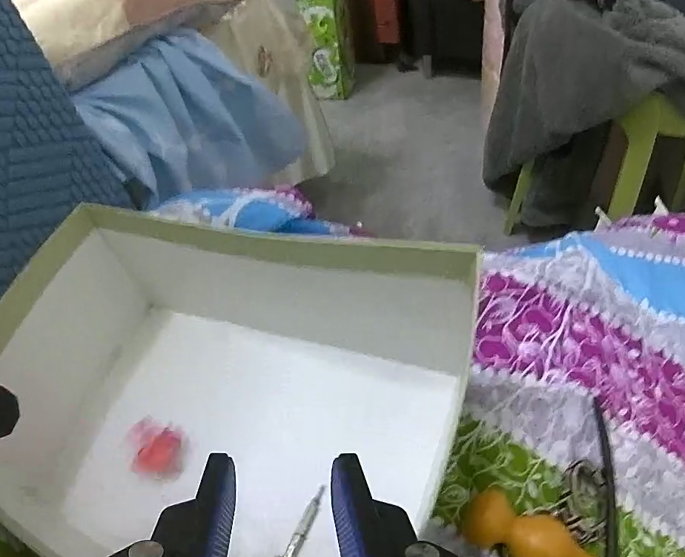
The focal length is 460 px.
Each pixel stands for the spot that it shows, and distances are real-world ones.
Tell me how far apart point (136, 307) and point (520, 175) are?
76.7 cm

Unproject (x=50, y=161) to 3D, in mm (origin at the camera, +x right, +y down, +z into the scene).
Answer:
(-223, -102, 298)

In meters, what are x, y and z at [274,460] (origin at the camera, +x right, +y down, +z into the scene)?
(-0.038, 0.104, 0.245)

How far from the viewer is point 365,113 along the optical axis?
133.0 cm

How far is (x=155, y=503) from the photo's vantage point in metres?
0.231

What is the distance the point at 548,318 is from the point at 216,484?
25.0 centimetres

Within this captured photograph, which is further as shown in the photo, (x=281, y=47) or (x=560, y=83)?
(x=281, y=47)

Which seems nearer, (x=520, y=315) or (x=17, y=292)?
(x=17, y=292)

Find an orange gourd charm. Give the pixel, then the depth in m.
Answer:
[525, 534], 0.177 m

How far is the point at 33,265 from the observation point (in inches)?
9.00

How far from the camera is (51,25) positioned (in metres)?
0.306

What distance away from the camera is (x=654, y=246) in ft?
1.066

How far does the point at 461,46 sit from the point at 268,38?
0.922 meters

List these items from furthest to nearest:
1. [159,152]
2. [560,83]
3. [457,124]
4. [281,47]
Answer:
[457,124] > [281,47] > [560,83] > [159,152]

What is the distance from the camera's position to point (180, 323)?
1.049 ft

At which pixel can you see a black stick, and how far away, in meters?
(609, 493), 0.199 meters

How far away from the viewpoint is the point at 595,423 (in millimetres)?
237

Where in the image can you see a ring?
(303, 538)

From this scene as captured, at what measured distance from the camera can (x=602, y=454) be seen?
216 millimetres

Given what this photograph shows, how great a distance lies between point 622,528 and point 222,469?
235mm

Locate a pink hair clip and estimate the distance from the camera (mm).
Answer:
(156, 449), 249 mm
